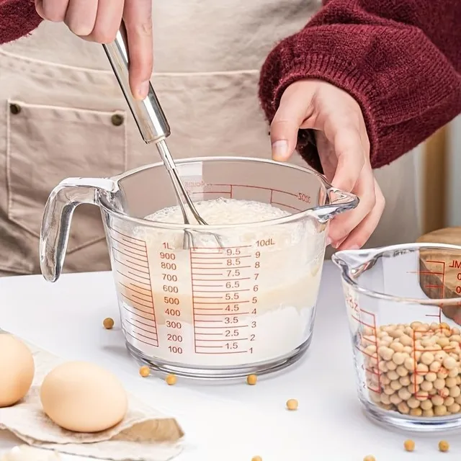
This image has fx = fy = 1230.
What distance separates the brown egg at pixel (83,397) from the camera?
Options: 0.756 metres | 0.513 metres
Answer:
0.756 metres
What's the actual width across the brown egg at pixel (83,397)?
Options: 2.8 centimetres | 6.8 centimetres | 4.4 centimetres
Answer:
4.4 centimetres
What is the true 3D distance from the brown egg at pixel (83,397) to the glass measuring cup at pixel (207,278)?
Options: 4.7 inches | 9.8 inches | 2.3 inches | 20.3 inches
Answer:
4.7 inches
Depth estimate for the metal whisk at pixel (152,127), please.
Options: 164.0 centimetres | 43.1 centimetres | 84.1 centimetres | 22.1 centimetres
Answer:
84.1 centimetres
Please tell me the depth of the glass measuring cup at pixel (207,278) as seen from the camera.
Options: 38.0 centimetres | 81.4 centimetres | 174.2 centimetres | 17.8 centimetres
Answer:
81.4 centimetres
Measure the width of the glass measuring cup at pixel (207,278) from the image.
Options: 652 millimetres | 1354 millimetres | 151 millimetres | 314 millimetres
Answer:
151 millimetres
